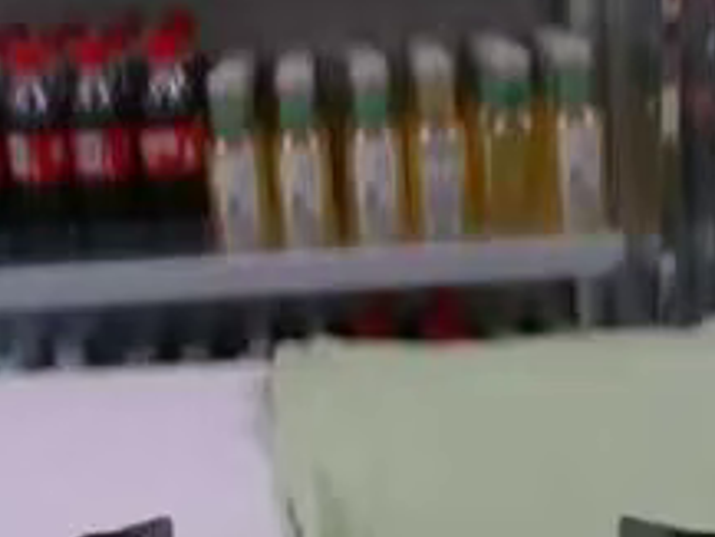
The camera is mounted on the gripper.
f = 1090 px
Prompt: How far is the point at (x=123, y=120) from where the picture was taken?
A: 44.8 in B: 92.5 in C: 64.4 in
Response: A

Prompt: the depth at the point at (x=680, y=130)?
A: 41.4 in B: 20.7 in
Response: A

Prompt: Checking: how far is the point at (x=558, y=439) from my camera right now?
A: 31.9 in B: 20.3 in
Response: B

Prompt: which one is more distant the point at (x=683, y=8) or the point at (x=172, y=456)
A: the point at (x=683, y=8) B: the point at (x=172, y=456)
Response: A

